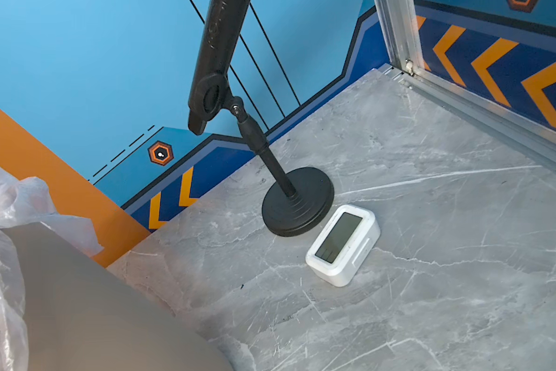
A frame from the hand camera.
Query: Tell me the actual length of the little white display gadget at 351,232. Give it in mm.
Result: ~92 mm.
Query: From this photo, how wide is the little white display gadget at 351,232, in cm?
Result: ~5.8 cm.
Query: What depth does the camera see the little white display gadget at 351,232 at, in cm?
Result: ~36.7 cm.
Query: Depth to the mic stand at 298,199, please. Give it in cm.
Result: ~45.9 cm.
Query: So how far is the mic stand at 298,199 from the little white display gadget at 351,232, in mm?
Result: ~113 mm.
